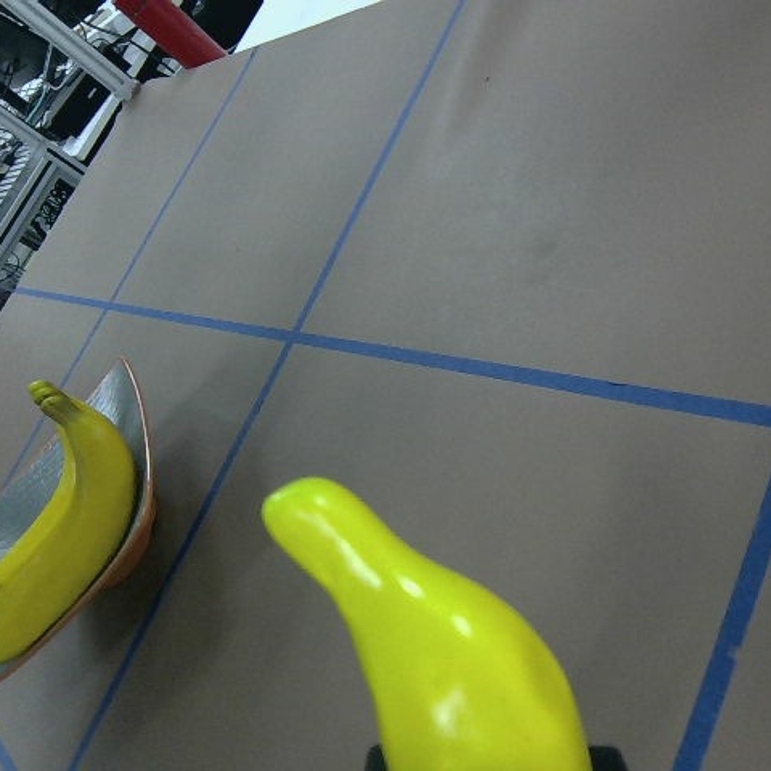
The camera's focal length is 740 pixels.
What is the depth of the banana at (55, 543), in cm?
53.3
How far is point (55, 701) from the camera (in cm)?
58.4
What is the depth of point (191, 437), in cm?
63.7
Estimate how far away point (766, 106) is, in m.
0.411
